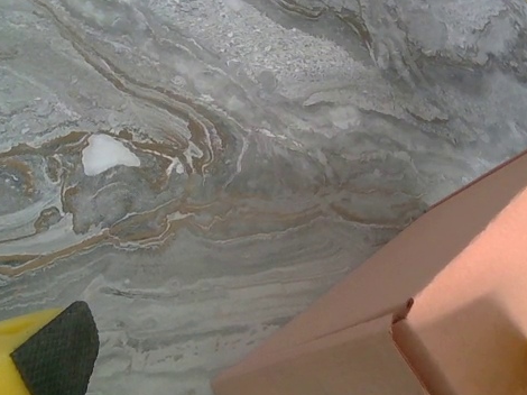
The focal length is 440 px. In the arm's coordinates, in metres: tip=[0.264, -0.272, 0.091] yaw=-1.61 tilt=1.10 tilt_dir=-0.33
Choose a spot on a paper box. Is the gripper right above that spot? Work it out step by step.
Paper box: pixel (462, 314)
Going straight down, the gripper lands at: (194, 380)
Offset right in the picture ≈ 0.023 m
Offset up in the picture ≈ 0.002 m
Picture right, in the arm's axes = (cos(yaw), sin(yaw)) = (cos(-1.61), sin(-1.61)) = (-0.039, -0.999)
Picture up, in the arm's axes = (-sin(yaw), cos(yaw)) = (0.999, -0.039)
Move = offset right · picture right + offset up · picture up = 0.023 · (-0.039, -0.999) + 0.002 · (0.999, -0.039) = (0.001, -0.023) m
New position = tip + move = (0.264, -0.272) + (0.001, -0.023) = (0.265, -0.295) m
Length of the move = √(0.001² + (-0.023)²) = 0.023 m
Lined up (within 0.02 m)? 0.023 ≥ 0.02, so no
